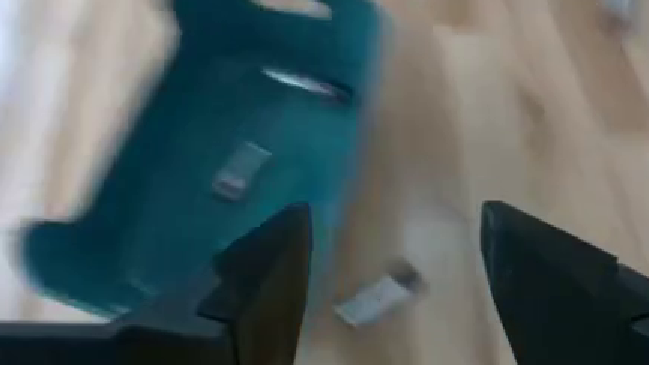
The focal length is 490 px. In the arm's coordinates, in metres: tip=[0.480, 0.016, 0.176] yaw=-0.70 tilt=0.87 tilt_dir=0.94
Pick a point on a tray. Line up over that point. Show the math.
Tray: pixel (184, 197)
Where the gripper would land: (408, 340)
Offset right in the image ≈ -0.140 m
Offset up in the image ≈ 0.087 m
Image right, in the arm's axes = (cos(yaw), sin(yaw)) = (cos(-0.70), sin(-0.70)) = (0.765, -0.644)
Image up, in the arm's axes = (-sin(yaw), cos(yaw)) = (0.644, 0.765)
Move = offset right × image right + offset up × image up = -0.140 × (0.765, -0.644) + 0.087 × (0.644, 0.765) = (-0.051, 0.157) m
Target = tip + move = (0.480, 0.016) + (-0.051, 0.157) = (0.429, 0.173) m
Length of the move = √((-0.051)² + 0.157²) = 0.165 m
Lined up to begin with (within 0.02 m)? 0.165 ≥ 0.02, so no
